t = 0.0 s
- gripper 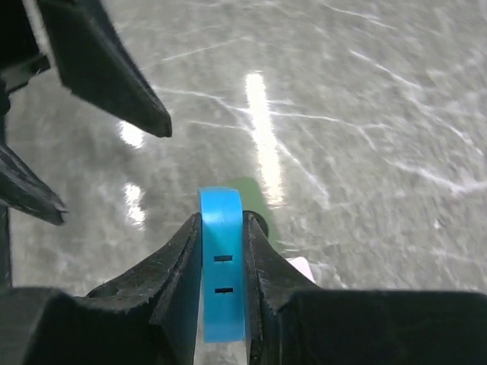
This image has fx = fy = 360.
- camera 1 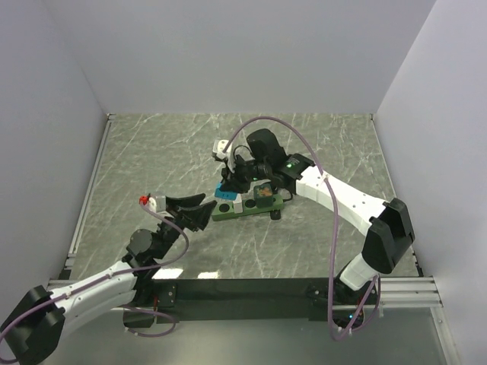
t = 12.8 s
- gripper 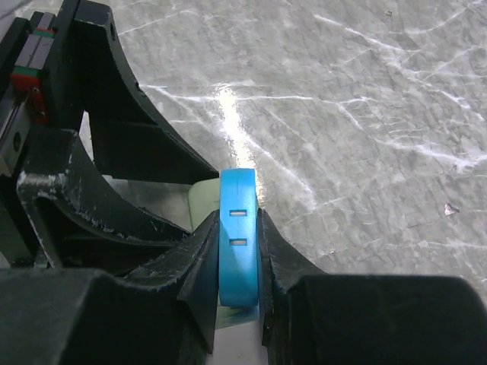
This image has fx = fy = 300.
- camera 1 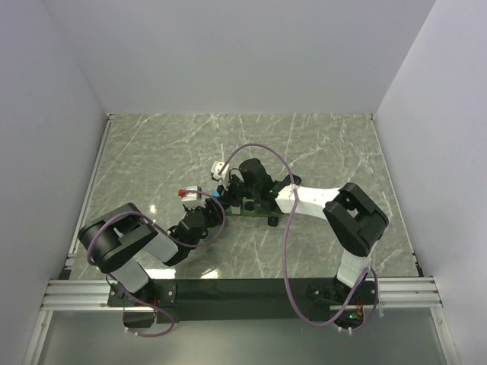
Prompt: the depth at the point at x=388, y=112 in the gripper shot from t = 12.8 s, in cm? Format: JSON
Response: {"value_cm": 24.4}

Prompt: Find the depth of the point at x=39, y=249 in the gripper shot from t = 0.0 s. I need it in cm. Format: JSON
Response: {"value_cm": 34.5}

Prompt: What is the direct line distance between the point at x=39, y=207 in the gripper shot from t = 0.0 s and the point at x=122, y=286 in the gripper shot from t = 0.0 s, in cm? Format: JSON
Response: {"value_cm": 6.8}

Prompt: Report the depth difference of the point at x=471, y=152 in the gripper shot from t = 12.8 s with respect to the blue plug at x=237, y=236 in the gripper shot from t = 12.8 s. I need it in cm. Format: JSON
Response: {"value_cm": 13.5}

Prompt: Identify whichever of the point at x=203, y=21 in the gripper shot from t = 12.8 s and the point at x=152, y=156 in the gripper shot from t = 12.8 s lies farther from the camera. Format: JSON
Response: {"value": "point at x=203, y=21 in the gripper shot from t = 12.8 s"}

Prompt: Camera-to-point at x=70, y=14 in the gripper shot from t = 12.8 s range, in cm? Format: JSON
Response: {"value_cm": 11.8}

